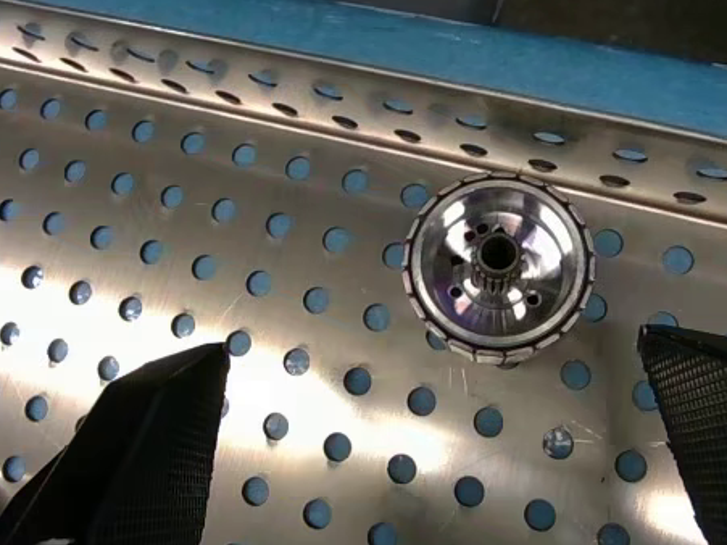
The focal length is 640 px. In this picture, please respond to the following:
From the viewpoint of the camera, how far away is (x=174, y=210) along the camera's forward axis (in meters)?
0.19

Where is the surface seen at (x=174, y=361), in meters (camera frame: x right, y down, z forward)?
(-0.027, 0.013, 0.091)

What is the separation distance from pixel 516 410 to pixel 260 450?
0.07 metres

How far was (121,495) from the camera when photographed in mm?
66

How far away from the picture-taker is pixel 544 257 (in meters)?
0.14

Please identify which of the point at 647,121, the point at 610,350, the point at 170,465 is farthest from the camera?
the point at 610,350

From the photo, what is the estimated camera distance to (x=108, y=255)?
194 millimetres

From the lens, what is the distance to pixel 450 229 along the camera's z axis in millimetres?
144

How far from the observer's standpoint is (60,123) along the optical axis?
20.6 centimetres

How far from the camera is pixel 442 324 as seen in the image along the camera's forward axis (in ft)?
0.47

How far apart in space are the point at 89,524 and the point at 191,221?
0.453 ft

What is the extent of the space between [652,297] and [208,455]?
4.68 inches

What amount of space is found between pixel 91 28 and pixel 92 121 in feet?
0.14

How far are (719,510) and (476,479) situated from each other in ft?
0.28

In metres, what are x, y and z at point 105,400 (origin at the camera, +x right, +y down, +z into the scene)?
(-0.032, 0.016, 0.078)

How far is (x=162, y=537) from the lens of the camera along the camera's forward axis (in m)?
0.07

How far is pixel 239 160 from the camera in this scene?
0.19 m

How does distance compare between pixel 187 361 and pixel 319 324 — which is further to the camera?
pixel 319 324

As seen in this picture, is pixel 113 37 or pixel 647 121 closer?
pixel 647 121

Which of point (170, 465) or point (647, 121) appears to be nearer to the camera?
point (170, 465)

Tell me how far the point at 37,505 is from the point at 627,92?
0.410ft

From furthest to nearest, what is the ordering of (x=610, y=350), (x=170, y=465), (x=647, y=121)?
1. (x=610, y=350)
2. (x=647, y=121)
3. (x=170, y=465)

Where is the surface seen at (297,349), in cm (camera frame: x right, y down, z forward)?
(-1.8, 2.1, 17.8)
